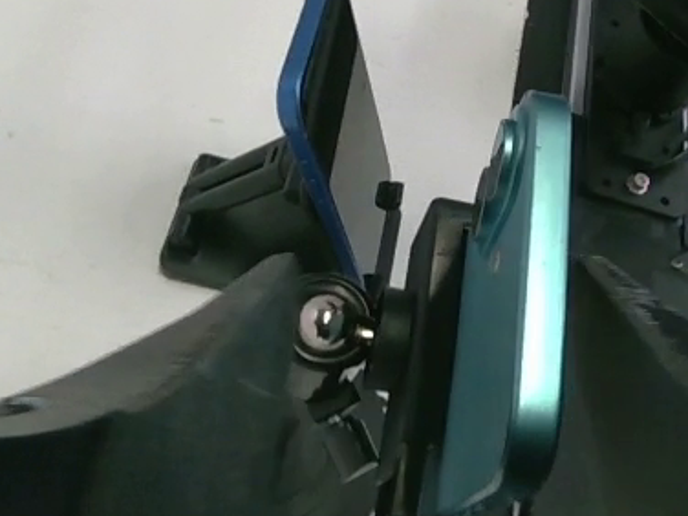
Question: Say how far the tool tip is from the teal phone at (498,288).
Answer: The fingertips are 26 millimeters from the teal phone at (498,288).

